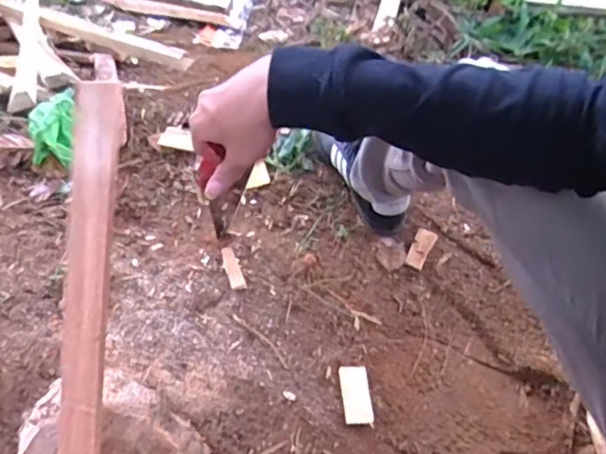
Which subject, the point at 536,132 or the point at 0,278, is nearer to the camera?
the point at 536,132

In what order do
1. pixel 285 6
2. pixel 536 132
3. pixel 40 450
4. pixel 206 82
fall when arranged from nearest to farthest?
pixel 536 132
pixel 40 450
pixel 206 82
pixel 285 6

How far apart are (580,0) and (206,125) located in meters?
1.209

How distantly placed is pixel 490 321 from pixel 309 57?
1.931 ft

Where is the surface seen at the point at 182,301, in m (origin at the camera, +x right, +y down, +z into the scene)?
(-0.173, 0.107, 0.790)

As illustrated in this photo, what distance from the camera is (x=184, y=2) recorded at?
1462 millimetres

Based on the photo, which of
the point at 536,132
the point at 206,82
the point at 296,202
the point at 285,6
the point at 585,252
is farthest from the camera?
the point at 285,6

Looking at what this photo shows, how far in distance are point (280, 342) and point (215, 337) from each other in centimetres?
9.1

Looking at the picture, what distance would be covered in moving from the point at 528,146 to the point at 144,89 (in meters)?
0.971

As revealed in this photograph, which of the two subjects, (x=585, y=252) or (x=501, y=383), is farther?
(x=501, y=383)

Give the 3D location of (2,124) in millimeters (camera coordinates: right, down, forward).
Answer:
(-574, -196, 1048)

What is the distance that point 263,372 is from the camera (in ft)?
2.425

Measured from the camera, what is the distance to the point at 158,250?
0.876 meters

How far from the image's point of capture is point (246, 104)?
1.373ft

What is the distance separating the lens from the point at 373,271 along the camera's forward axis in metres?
0.883

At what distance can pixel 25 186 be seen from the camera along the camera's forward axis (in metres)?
1.005

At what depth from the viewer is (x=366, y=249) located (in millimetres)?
909

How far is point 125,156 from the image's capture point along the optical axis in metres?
1.072

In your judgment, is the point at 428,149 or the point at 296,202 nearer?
the point at 428,149

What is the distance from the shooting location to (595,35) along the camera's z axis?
118.7cm

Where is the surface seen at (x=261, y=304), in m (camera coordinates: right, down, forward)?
(-0.061, 0.112, 0.792)

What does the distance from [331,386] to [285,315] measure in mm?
118

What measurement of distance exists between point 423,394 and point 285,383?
0.196m
